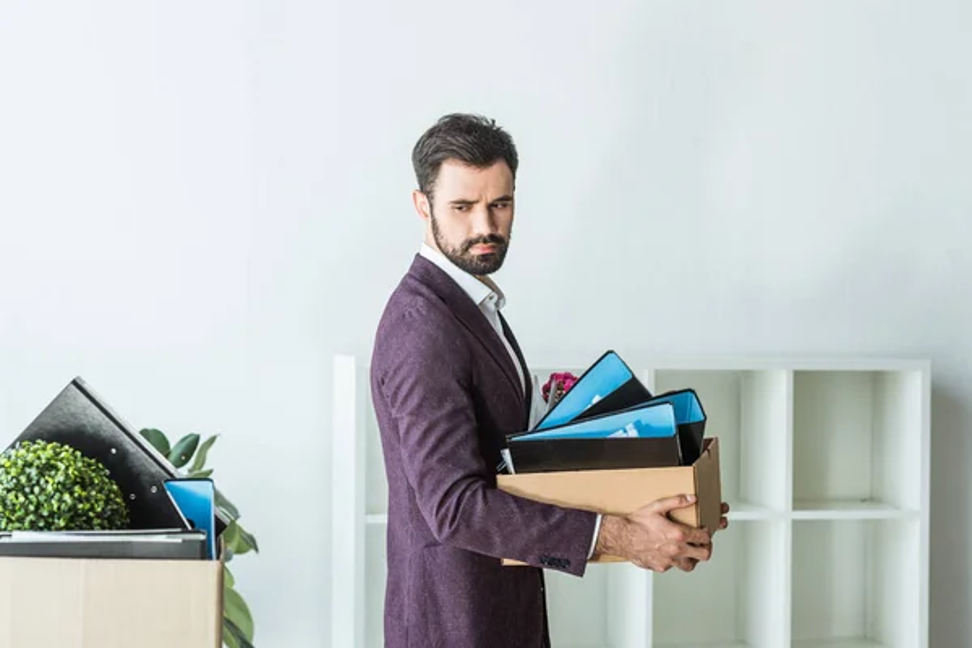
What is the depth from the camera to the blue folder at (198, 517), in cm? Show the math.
Edge pixels: (206, 478), (209, 558)
Real size across the view ≈ 8.6 cm
Size in the image = √((209 - 206)² + (558 - 478)²) = 80 px
Focal length ≈ 1240 px
Distance from the camera = focal length · real size / size in the image = 1240 · 8.6 / 80 = 133.3 cm
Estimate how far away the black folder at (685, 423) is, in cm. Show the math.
Edge pixels: (656, 395), (693, 463)
Real size across the view ≈ 10.4 cm
Size in the image = √((693 - 656)² + (463 - 395)²) = 77 px
Distance from the camera = focal length · real size / size in the image = 1240 · 10.4 / 77 = 167.5 cm
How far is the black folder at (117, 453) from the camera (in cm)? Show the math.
Edge pixels: (51, 400), (185, 528)
Real size across the view ≈ 19.9 cm
Size in the image = √((185 - 51)² + (528 - 400)²) = 185 px
Distance from the camera = focal length · real size / size in the image = 1240 · 19.9 / 185 = 133.4 cm
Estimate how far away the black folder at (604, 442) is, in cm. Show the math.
Edge pixels: (505, 449), (677, 435)
Real size across the view ≈ 22.4 cm
Size in the image = √((677 - 505)² + (449 - 435)²) = 173 px
Distance from the camera = focal length · real size / size in the image = 1240 · 22.4 / 173 = 160.6 cm
